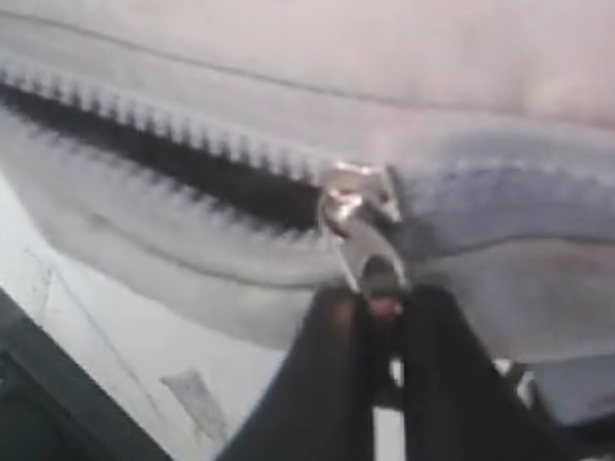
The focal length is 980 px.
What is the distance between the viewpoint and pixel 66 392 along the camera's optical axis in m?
0.451

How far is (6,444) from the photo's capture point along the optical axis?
0.455 metres

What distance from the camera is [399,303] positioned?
0.115 m

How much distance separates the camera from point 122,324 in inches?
15.81

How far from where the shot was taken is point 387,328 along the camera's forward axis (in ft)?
0.361

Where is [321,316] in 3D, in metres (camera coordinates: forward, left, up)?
(0.111, -0.002, -0.010)

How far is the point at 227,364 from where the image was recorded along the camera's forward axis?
363mm

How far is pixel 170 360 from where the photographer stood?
0.387 meters

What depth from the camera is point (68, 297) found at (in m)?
0.422

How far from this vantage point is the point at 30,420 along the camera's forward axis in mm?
462
